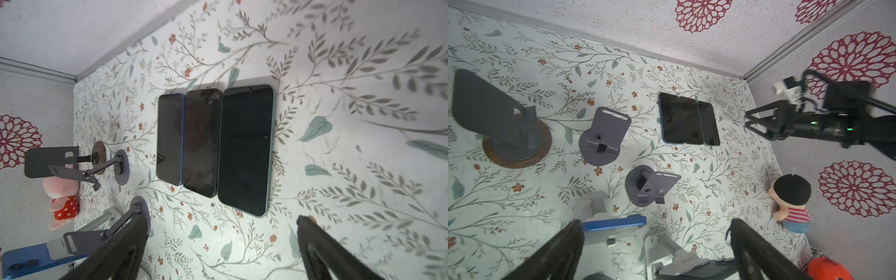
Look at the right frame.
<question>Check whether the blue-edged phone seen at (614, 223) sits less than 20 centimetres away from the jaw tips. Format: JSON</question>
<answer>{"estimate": true}</answer>
